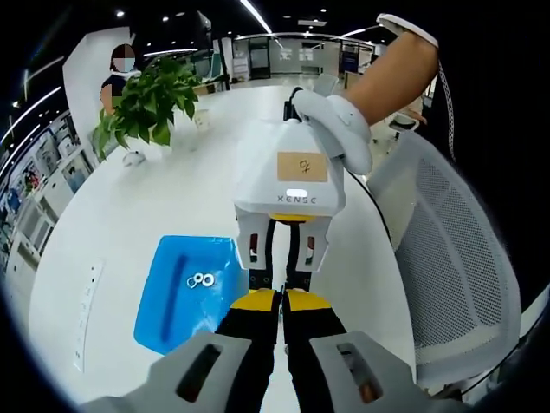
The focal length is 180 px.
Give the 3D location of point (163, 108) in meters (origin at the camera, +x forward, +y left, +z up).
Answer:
(0.381, 0.309, 0.271)

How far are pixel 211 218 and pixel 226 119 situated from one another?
0.588 m

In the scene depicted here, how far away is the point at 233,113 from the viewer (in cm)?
79.6

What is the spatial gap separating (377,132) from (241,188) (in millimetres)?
2853

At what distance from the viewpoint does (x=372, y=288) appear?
0.220 meters

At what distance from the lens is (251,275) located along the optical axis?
6.39 inches

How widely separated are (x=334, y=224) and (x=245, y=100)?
40.19 inches

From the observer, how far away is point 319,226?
0.511 ft

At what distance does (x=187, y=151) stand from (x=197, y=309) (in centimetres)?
49.9

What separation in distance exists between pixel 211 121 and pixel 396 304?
0.885 metres

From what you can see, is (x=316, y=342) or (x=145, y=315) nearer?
(x=316, y=342)

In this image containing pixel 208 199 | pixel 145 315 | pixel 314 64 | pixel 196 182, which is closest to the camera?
pixel 145 315

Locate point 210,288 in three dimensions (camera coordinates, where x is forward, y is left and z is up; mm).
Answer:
(234, 93, -118)

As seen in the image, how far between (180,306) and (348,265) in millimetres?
258

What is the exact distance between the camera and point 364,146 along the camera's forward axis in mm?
94

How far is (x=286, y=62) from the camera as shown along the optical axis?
4.590 m

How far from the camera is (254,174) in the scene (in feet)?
0.310

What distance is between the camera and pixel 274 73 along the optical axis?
4.940 m

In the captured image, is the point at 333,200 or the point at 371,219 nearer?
the point at 333,200

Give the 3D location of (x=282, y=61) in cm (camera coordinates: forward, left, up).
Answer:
(458.3, -22.0, 473.1)

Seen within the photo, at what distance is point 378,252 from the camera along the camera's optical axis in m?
0.259

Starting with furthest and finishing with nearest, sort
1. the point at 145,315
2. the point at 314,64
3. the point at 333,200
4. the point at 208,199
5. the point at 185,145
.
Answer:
the point at 314,64 > the point at 185,145 > the point at 208,199 > the point at 145,315 > the point at 333,200
